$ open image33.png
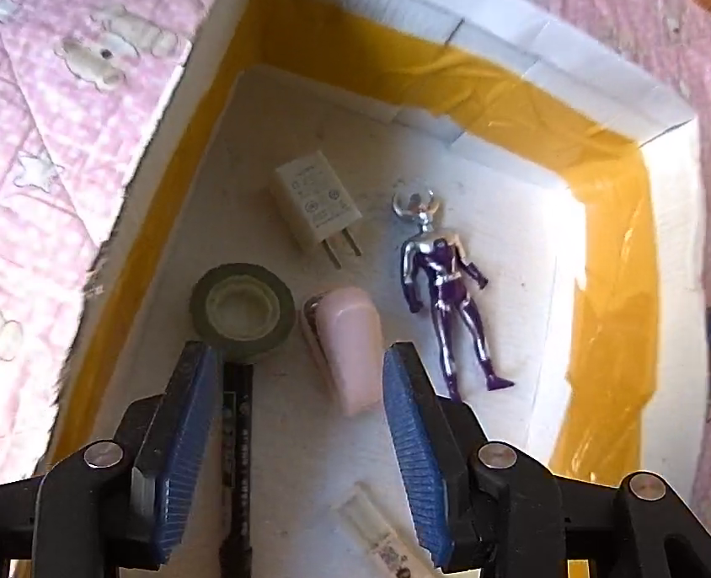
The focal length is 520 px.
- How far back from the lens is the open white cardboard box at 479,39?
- 206 millimeters
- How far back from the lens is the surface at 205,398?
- 106 millimeters
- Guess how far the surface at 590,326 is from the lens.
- 266 millimeters
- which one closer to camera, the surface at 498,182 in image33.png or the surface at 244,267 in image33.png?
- the surface at 244,267 in image33.png
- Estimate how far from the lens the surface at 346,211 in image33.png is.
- 251 millimeters
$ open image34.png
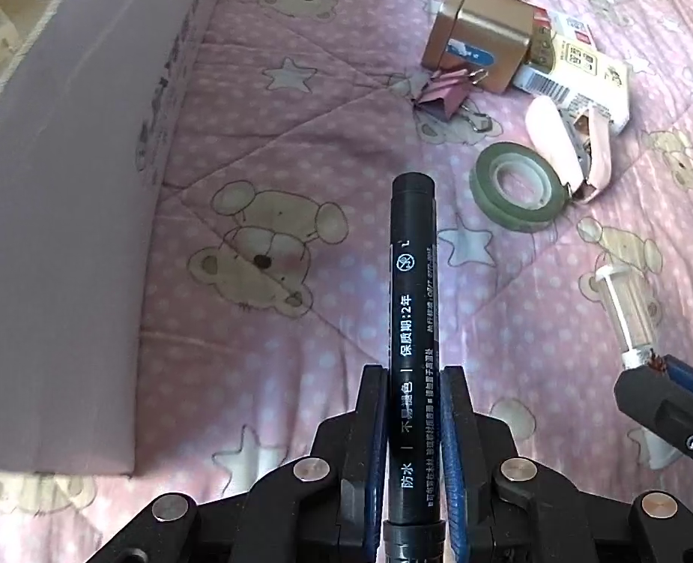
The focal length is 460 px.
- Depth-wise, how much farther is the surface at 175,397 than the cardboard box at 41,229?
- 76 millimeters
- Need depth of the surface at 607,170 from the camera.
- 209 millimeters
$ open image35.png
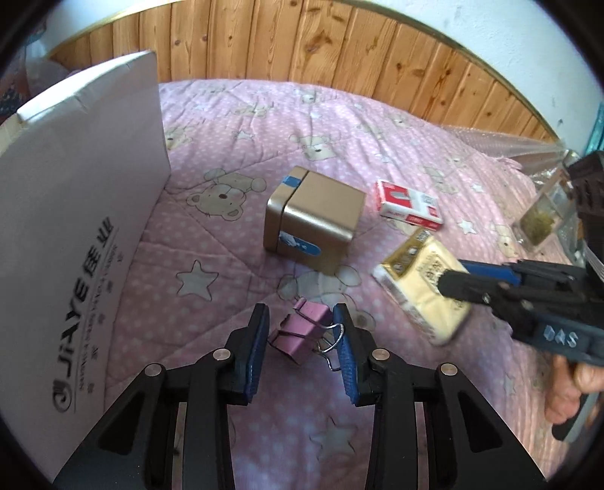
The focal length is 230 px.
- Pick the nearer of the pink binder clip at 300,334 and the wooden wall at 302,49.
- the pink binder clip
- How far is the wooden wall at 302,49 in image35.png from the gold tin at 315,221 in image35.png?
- 433 millimeters
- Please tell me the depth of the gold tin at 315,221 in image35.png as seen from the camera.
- 127 millimeters
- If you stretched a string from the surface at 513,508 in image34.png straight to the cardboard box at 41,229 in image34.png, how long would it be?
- 109 millimeters
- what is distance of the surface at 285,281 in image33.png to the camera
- 257 millimeters
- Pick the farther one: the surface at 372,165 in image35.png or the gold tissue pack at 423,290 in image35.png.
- the surface at 372,165 in image35.png
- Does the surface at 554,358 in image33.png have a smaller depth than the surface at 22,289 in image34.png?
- no
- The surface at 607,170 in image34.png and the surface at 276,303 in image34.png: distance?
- 179 millimeters
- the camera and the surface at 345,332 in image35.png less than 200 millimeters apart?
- yes
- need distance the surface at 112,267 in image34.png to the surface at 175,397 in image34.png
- 55 millimeters
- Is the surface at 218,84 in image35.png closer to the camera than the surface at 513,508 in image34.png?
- no
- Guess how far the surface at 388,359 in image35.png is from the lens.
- 74 millimeters
